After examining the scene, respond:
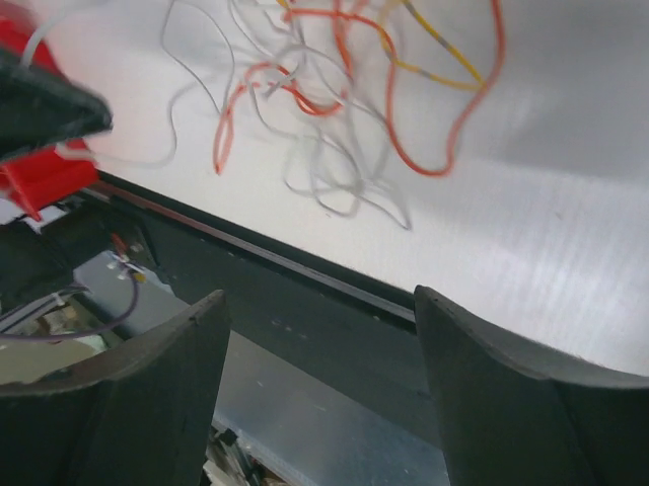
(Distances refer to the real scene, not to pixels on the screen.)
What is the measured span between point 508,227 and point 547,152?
0.042m

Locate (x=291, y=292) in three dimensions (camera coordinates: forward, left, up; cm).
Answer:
(33.9, 2.9, -3.7)

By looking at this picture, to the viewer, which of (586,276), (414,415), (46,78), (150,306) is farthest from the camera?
(150,306)

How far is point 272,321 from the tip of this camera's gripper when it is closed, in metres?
0.248

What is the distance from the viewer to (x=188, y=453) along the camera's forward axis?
10.2cm

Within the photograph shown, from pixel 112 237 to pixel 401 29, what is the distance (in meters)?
0.446

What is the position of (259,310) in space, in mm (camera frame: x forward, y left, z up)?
(388, 65, -61)

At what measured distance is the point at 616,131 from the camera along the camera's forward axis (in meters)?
0.146

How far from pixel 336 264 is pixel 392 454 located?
235mm

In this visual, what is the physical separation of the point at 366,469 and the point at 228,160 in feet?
1.274

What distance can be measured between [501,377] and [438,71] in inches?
5.46

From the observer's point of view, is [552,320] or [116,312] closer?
[552,320]

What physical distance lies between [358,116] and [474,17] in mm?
71

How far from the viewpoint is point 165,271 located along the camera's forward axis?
47.7cm

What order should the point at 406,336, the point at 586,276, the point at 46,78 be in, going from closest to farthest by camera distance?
the point at 46,78, the point at 586,276, the point at 406,336

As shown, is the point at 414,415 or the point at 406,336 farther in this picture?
the point at 414,415

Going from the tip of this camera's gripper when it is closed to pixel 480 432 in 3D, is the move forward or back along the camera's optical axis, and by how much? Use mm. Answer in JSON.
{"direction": "back", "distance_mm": 60}

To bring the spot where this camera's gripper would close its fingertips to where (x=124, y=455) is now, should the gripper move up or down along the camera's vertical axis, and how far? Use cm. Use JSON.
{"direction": "down", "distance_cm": 2.0}

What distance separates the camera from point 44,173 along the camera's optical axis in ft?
1.278

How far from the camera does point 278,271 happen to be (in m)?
0.337

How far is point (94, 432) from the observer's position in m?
0.061

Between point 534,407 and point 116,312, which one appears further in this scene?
point 116,312

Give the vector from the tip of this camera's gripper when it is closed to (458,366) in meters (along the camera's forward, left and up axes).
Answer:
(-0.048, -0.036, -0.013)

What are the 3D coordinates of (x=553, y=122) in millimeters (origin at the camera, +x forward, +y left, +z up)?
(156, -91, 51)

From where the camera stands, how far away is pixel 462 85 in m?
0.168

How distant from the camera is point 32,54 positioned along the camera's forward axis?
1.099 feet

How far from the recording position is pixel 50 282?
0.432 metres
